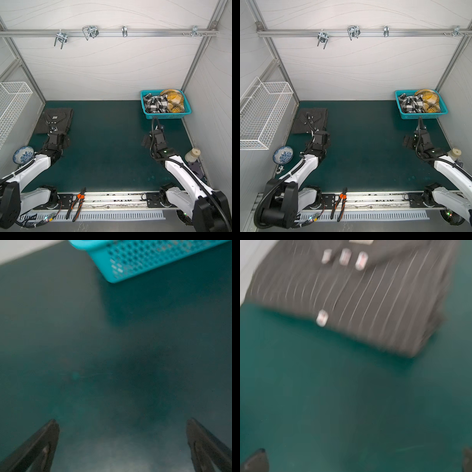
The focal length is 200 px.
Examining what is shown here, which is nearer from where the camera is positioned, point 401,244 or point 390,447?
point 390,447

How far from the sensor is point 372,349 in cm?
22.3

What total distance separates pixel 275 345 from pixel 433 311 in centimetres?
18.6

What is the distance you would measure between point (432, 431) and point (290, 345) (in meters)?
0.179

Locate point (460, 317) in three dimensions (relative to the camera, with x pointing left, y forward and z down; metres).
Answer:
(-0.121, 0.224, -0.042)

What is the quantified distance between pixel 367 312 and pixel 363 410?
94 mm

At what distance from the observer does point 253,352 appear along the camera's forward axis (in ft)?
0.799

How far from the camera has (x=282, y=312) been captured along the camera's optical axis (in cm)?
26.4

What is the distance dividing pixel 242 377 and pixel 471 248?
1.099 ft

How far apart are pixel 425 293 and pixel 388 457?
6.08 inches

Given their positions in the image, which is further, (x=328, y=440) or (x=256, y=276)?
(x=256, y=276)

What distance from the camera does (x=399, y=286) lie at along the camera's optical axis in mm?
211

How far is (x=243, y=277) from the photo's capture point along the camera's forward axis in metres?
0.316

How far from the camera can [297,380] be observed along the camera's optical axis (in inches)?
8.68

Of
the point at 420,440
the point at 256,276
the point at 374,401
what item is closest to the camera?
the point at 420,440

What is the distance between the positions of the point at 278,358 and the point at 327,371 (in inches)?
2.47

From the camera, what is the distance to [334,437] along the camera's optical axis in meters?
0.190

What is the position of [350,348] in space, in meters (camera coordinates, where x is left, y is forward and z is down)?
(0.006, 0.228, -0.008)

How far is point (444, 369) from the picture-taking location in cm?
20.1

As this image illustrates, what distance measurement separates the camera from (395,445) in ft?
0.590

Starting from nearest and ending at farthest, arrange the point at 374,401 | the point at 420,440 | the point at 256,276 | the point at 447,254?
the point at 420,440 < the point at 374,401 < the point at 447,254 < the point at 256,276

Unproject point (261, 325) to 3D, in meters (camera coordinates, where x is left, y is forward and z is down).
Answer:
(0.121, 0.260, -0.037)

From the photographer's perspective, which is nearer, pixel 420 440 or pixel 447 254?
pixel 420 440
